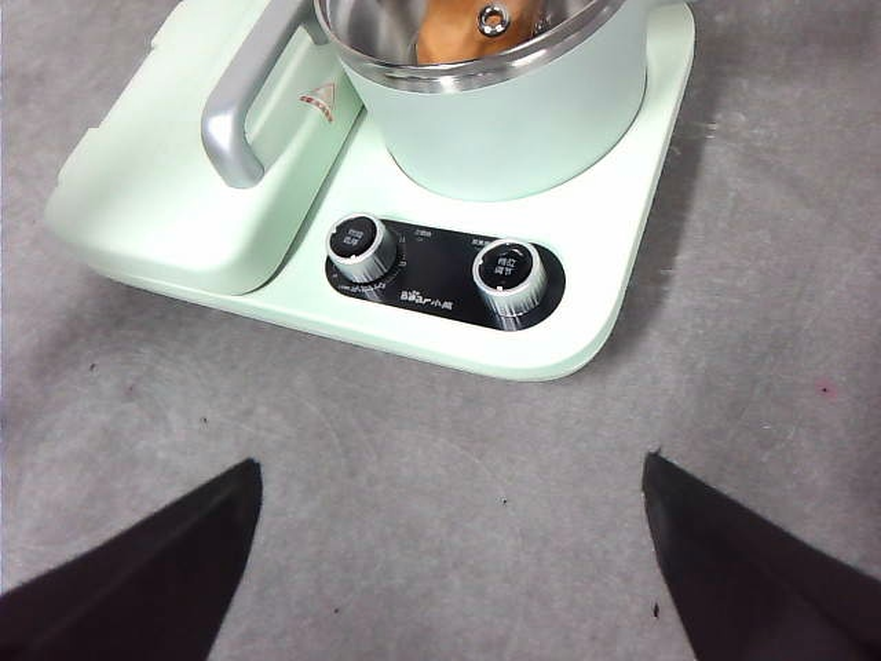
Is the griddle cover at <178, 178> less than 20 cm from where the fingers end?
No

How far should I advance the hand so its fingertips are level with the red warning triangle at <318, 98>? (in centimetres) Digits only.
28.8

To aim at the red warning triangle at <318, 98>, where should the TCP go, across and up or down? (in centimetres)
left by 7.9, up by 6.6

